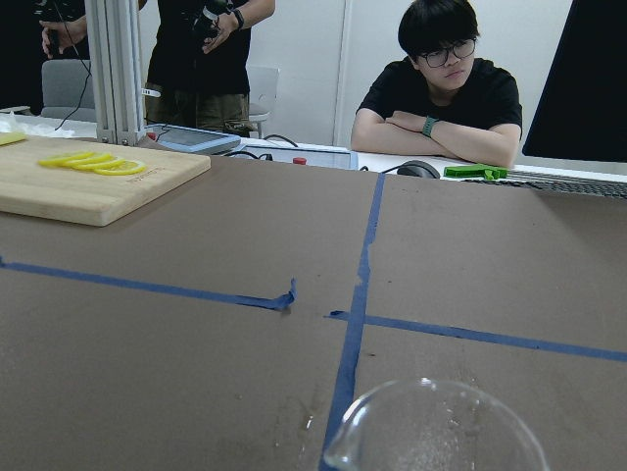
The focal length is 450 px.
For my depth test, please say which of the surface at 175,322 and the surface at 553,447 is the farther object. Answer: surface at 175,322
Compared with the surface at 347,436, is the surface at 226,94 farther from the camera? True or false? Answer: True
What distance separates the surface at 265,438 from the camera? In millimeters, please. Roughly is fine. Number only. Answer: 204
